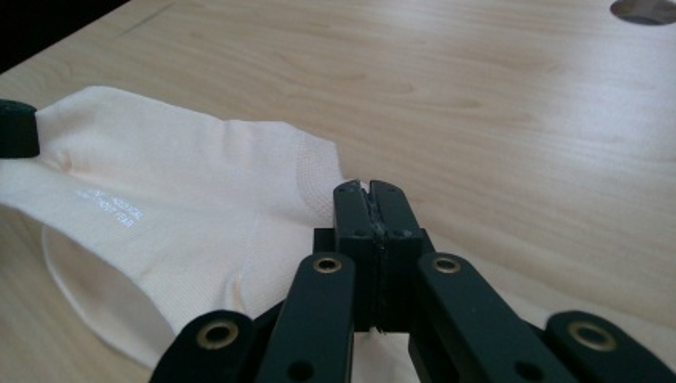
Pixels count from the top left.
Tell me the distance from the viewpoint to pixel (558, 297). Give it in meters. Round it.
0.16 m
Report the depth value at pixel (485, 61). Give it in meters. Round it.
0.27 m
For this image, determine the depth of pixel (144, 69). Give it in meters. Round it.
0.34 m
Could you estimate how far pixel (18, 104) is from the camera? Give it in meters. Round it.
0.17 m
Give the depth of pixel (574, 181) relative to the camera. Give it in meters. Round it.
0.19 m
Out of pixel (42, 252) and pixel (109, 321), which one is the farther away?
Pixel (42, 252)
